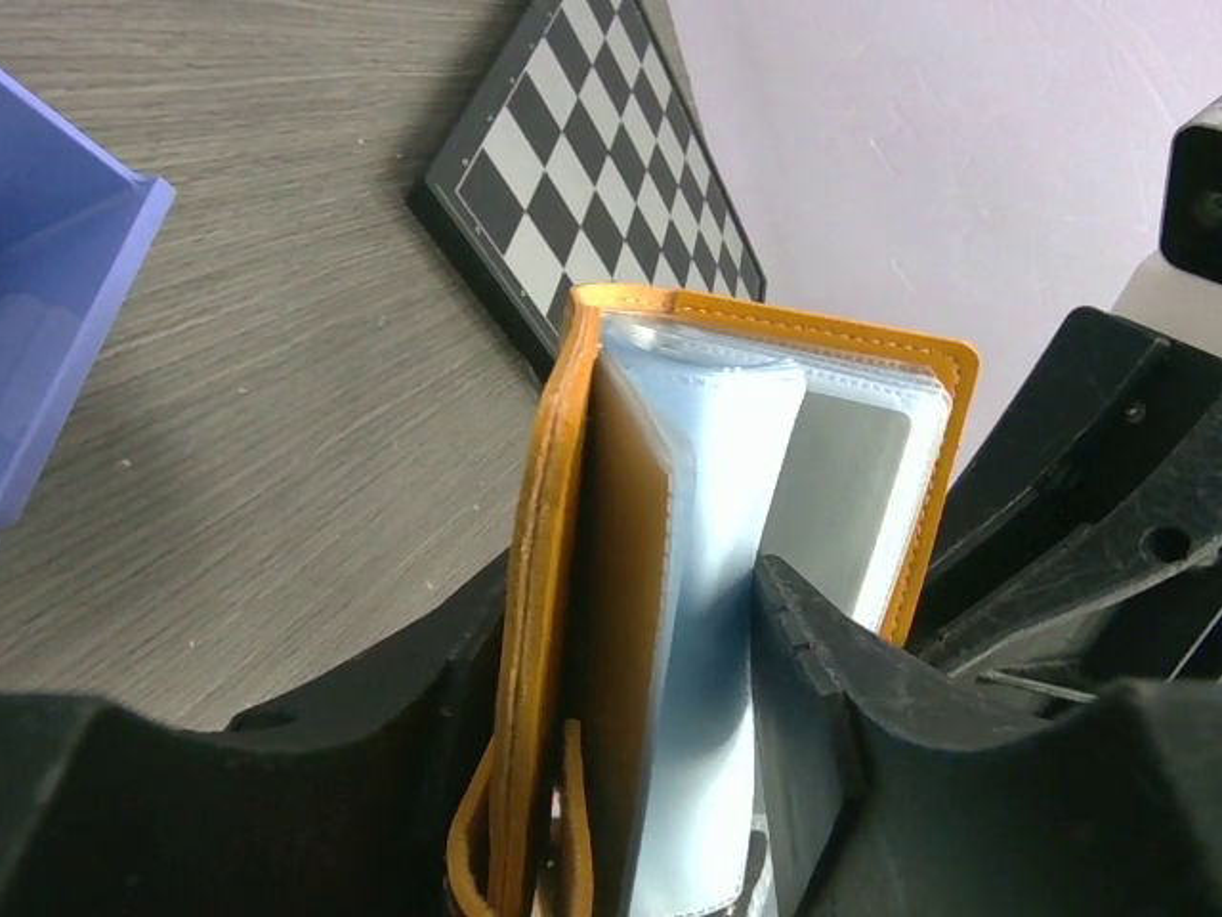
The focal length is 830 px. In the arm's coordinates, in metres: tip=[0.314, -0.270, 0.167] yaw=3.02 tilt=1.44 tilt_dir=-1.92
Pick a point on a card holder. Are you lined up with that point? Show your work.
Card holder: at (821, 428)
Spot straight below the gripper: (134, 646)
Offset right in the image ≈ -0.003 m
Offset up in the image ≈ 0.017 m
Image right, in the arm's axes = (cos(yaw), sin(yaw)) = (cos(3.02), sin(3.02)) = (-0.993, 0.121)
Image up, in the arm's axes = (-sin(yaw), cos(yaw)) = (-0.121, -0.993)
Move = offset right × image right + offset up × image up = -0.003 × (-0.993, 0.121) + 0.017 × (-0.121, -0.993) = (0.001, -0.017) m
Goal = tip + move = (0.314, -0.270) + (0.001, -0.017) = (0.315, -0.287) m
Length of the move = √(0.001² + (-0.017)²) = 0.017 m
Lined up (within 0.02 m)? 0.017 < 0.02, so yes
